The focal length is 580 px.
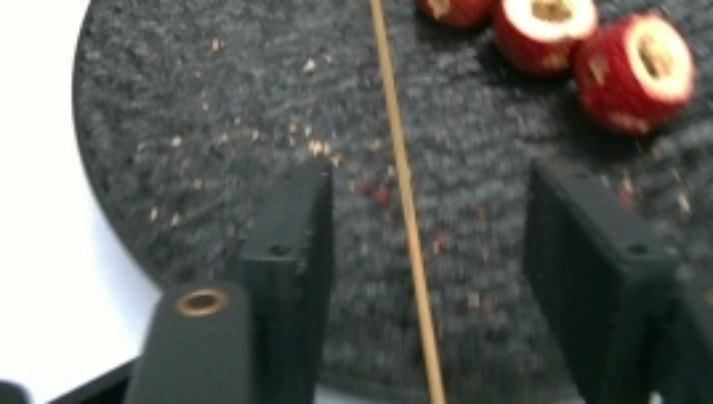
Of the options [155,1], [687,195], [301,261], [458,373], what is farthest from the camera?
[155,1]

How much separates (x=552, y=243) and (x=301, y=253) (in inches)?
1.68

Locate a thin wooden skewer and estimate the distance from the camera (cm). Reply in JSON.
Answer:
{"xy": [384, 57], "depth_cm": 17.2}

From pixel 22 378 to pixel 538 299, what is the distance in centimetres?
12.4

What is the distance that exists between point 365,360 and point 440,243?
38mm

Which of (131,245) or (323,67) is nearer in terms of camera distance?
(131,245)

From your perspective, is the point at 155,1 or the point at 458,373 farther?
the point at 155,1

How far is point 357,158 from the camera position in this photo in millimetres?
160

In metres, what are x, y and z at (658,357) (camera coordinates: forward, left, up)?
(0.074, -0.039, -0.020)

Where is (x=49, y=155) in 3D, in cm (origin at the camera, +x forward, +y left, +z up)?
(17.2, 9.1, 1.4)

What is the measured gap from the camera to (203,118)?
0.159 meters

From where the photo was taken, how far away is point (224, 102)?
0.535ft

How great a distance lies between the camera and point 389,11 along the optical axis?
0.601 feet

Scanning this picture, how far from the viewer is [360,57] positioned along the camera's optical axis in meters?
0.175

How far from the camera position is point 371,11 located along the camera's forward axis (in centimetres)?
18.2

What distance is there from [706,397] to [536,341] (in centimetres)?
7.0

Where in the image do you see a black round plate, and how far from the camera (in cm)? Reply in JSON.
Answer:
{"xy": [206, 54], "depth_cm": 16.9}

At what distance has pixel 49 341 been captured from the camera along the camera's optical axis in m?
0.148

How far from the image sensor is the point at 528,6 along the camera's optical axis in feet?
0.536
